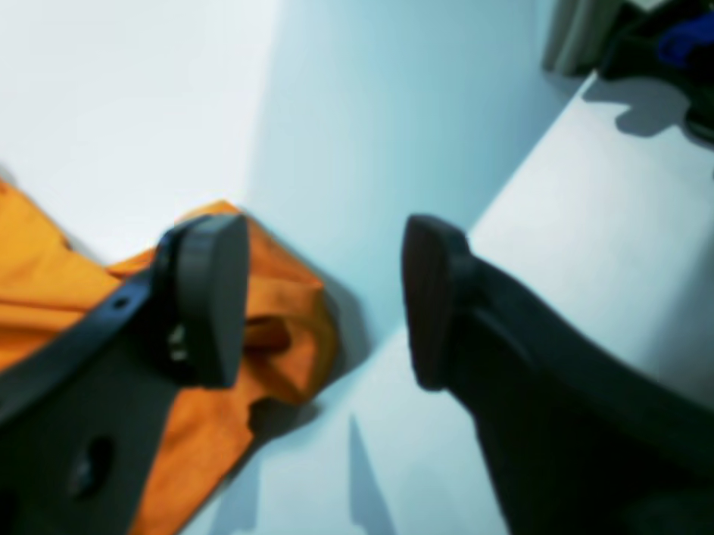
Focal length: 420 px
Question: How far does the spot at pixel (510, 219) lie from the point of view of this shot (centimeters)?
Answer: about 23.4 cm

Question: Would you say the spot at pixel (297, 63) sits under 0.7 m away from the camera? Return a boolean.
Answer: true

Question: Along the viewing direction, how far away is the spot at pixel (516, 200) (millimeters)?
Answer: about 235 mm

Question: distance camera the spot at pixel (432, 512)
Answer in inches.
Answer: about 8.2 in

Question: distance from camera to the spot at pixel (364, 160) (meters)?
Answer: about 0.259 m

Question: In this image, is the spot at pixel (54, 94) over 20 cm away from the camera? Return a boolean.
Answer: true

